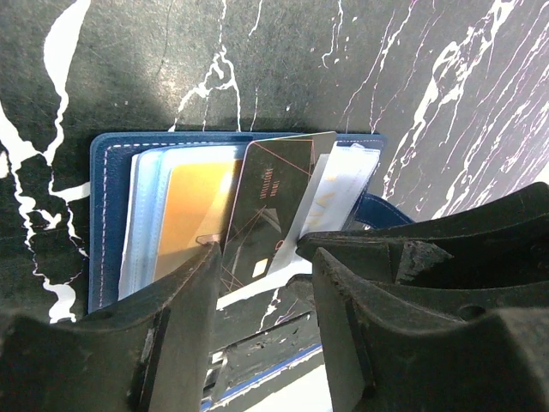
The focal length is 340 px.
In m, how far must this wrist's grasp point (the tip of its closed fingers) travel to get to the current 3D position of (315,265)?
0.023

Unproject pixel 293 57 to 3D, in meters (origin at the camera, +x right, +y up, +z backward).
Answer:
(0.010, 0.057, -0.128)

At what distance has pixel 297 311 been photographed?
0.267m

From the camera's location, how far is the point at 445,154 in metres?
0.273

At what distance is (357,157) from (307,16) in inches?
3.18

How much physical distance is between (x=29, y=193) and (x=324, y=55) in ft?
0.381

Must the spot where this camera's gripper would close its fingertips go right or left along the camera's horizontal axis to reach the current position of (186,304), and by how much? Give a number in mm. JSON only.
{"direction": "left", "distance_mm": 22}

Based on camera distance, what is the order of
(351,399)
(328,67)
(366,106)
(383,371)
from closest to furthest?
(383,371), (351,399), (328,67), (366,106)

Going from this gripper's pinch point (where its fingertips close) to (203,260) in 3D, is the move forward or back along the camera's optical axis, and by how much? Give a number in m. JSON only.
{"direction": "back", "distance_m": 0.026}

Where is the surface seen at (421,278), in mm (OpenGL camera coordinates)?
(81, -37, -177)

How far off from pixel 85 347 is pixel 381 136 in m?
0.184

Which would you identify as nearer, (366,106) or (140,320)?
(140,320)

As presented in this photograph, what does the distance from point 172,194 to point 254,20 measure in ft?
0.213

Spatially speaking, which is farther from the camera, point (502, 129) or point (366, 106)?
point (502, 129)

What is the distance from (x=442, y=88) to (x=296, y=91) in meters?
0.125

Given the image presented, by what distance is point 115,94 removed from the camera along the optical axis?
0.097 metres

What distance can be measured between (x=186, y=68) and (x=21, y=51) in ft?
0.140

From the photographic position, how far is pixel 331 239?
0.584ft

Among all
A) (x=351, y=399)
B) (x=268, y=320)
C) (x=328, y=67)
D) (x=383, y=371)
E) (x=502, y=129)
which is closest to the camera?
(x=383, y=371)

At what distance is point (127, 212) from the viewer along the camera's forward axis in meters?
0.114

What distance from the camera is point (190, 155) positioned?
11.6cm

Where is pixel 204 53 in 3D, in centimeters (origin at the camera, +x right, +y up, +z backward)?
(-2.0, 4.9, -10.6)

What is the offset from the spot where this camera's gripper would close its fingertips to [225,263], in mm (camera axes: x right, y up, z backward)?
(-19, -7, -11)

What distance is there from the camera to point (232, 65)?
11.4 cm

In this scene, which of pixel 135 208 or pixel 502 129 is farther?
pixel 502 129

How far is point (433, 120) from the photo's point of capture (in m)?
0.227

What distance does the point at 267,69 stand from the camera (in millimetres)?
123
